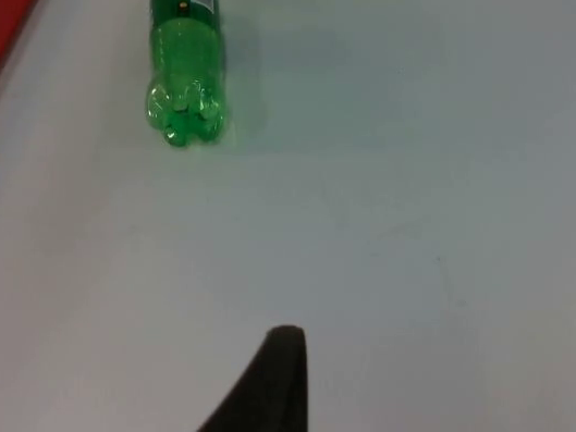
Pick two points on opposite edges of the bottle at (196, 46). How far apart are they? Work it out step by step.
Physical size ~ 6.2 cm
Opposite edges: (150, 46), (223, 46)
Apparent size = 223 - 150 = 73 px
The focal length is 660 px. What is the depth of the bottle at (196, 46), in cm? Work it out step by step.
Distance = focal length * physical size / apparent size = 660 * 6.2 / 73 = 56.1 cm
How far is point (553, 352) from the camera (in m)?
0.420
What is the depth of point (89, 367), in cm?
42.6
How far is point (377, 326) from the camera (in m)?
0.435
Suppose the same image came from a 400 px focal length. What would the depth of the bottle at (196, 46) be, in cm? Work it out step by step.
Distance = focal length * physical size / apparent size = 400 * 6.2 / 73 = 34.0 cm
